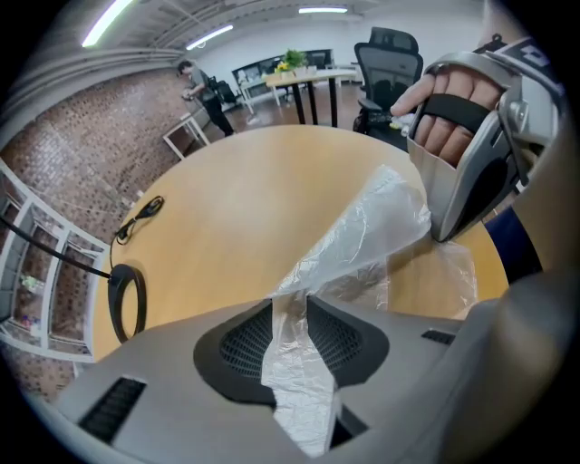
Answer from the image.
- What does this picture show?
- A wide-angle view from a gripper shows a clear plastic bag over a round wooden table, with a hand strapped into a grey device at the right and an office behind.
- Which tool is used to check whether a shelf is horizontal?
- A spirit level
- Is the point at (214, 178) or is the point at (357, 120) the farther one from the camera? Answer in a sentence.
- Between the point at (214, 178) and the point at (357, 120), the one lying at greater depth is the point at (357, 120).
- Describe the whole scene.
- A light wooden table fills the middle of the view, with a clear plastic bag at the front and black cables on the left. A hand is strapped into a grey device on the right. Behind the table are a black office chair, a desk with a green plant, a brick wall and a person standing in dark clothes.
- How far into the scene is the bag at (362, 236), counting from the camera in cm? Answer in a sentence.
- Measured from the camera, the bag at (362, 236) is 12.7 cm away.
- Give me the depth of the point at (380, 267). Answer in cm. Answer in a sentence.
- The point at (380, 267) lies at roughly 11.6 cm from the camera.
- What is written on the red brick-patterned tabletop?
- The tabletop isn't red or brick-patterned; it is a plain light wood colour.
